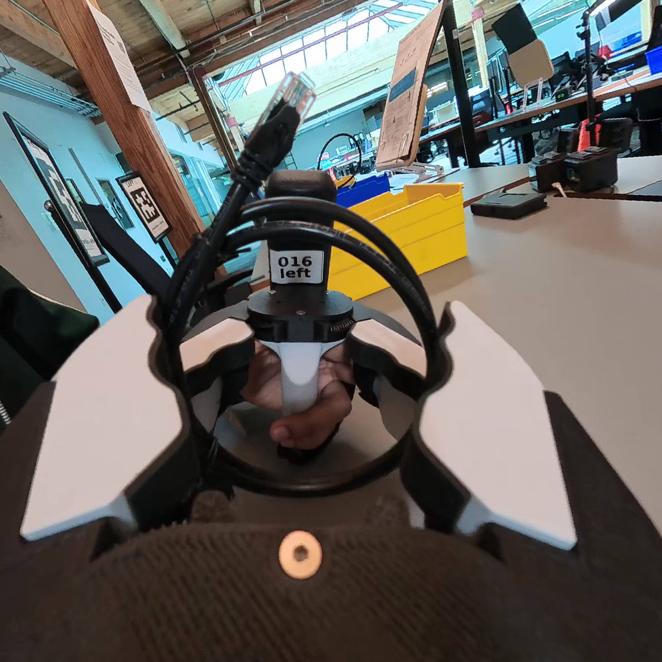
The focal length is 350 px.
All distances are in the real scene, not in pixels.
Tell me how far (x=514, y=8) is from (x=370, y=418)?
2877mm

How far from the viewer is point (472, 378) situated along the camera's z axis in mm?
93

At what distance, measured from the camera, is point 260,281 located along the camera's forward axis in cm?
79.0

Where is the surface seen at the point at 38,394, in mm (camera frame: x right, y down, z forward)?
(-68, 14, 76)

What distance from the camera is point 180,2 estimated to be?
163.72 inches

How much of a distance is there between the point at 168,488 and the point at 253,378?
0.634 feet

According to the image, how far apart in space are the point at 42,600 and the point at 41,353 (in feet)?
1.258

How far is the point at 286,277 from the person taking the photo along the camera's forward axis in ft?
0.847

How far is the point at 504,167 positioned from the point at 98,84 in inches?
69.88

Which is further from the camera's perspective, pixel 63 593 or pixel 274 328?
pixel 274 328

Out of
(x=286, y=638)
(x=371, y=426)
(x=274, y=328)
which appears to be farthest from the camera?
(x=371, y=426)

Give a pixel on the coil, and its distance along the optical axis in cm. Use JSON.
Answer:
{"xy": [185, 292], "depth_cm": 11.8}

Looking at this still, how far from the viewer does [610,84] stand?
1.905m

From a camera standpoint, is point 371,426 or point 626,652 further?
point 371,426

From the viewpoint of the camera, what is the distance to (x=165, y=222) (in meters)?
1.680

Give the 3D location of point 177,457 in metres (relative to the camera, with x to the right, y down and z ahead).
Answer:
(-0.031, 0.025, 0.069)

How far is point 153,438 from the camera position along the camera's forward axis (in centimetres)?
6.9

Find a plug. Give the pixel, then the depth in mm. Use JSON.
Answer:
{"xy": [293, 92], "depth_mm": 113}

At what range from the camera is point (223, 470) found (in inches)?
6.35
